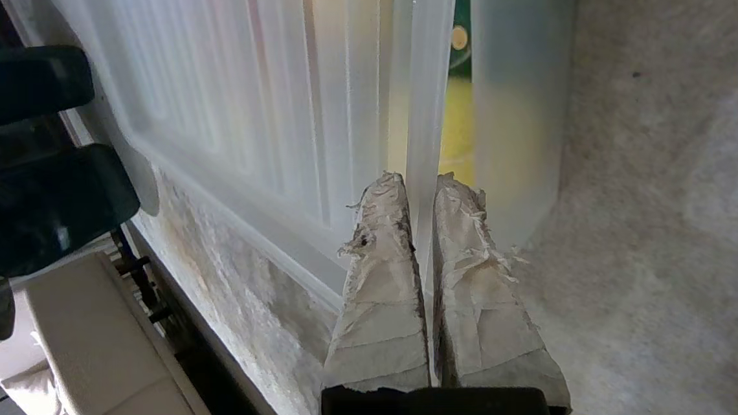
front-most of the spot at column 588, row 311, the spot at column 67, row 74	The spot at column 588, row 311.
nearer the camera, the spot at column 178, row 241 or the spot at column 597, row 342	The spot at column 597, row 342.
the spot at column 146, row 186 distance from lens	1.002 m.
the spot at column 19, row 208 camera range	0.997 m.
